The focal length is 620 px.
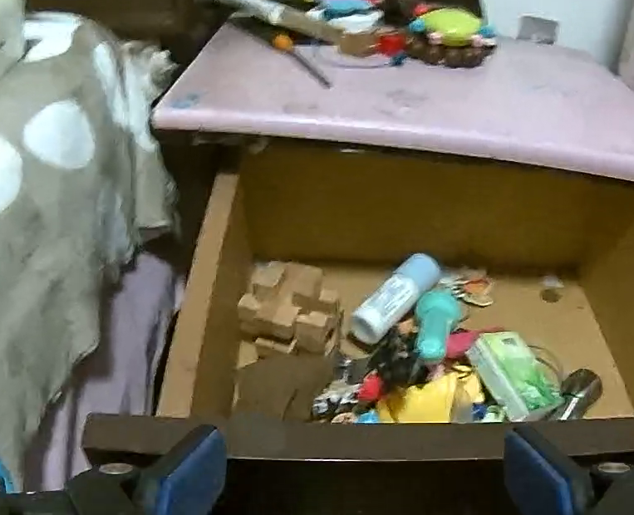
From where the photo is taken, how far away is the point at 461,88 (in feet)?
1.761

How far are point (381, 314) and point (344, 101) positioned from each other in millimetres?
174

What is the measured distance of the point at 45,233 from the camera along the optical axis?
0.382 metres

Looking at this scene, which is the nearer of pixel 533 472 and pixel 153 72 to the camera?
pixel 533 472

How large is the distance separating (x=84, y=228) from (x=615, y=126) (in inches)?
17.70

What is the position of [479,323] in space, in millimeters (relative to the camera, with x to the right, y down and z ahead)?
(150, 61, 564)

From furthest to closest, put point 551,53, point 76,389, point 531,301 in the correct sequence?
point 551,53 → point 531,301 → point 76,389

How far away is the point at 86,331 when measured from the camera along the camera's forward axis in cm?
41.5

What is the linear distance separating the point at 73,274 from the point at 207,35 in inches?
13.41

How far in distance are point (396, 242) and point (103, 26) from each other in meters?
0.371

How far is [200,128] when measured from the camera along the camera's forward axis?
441mm

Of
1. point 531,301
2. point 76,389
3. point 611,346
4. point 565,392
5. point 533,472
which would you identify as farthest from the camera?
point 531,301

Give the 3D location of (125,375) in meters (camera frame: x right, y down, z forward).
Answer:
(-0.156, 0.094, 0.484)

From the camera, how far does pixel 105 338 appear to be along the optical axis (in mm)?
468

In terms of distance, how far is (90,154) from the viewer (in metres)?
0.460

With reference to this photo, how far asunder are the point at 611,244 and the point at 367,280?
24.1cm

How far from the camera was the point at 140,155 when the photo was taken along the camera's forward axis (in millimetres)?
540

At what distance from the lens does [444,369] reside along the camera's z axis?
46.5 centimetres

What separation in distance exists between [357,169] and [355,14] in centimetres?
23.0

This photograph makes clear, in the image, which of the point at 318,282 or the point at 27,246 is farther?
the point at 318,282

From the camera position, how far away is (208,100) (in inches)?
18.17

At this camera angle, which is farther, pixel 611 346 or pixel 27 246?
pixel 611 346

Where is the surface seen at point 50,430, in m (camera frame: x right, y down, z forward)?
(-0.173, 0.109, 0.364)
